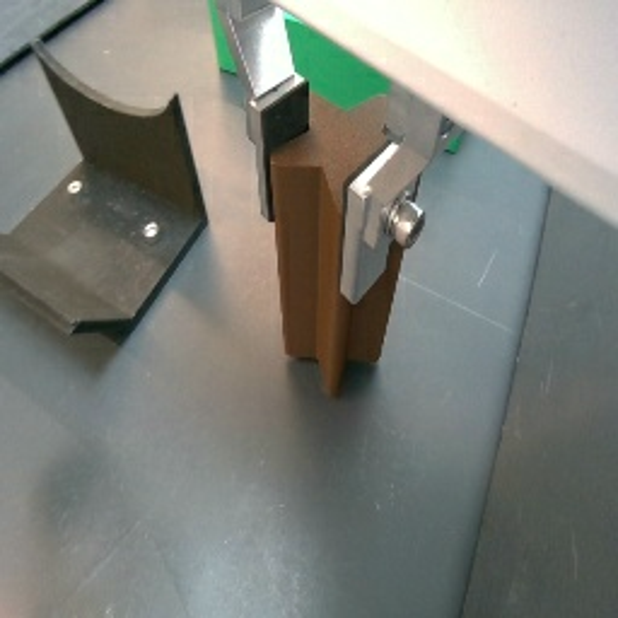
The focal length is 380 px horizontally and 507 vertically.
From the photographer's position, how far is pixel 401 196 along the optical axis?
10.3cm

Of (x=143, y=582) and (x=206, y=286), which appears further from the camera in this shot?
(x=206, y=286)

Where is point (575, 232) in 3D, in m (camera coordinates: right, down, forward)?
(0.161, -0.033, 0.219)

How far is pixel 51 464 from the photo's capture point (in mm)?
195

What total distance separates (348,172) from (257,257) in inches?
5.21

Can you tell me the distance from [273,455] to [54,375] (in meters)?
0.136

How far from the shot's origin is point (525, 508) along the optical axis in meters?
0.156

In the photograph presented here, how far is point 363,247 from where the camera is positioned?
0.116 m

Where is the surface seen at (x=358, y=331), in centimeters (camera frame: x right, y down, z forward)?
(2.7, 0.8, 17.8)

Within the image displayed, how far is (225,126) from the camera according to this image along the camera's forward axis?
1.047 ft

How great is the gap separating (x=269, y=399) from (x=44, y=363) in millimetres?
137

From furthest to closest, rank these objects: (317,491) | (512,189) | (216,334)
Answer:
(512,189) > (216,334) > (317,491)

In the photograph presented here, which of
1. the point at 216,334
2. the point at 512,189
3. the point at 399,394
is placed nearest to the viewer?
the point at 399,394

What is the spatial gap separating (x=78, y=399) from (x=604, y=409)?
0.258 metres

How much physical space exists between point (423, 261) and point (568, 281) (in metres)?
0.079

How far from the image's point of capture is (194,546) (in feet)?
0.574

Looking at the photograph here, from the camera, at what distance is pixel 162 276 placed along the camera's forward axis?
0.792 ft

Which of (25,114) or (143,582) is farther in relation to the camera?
(25,114)

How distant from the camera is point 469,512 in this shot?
0.579 feet

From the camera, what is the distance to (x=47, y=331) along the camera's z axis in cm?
23.2

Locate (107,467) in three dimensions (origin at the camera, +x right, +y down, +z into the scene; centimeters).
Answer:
(-10.1, 6.1, 19.3)

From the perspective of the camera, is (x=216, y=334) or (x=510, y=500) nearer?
(x=510, y=500)

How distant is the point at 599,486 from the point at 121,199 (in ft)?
0.979
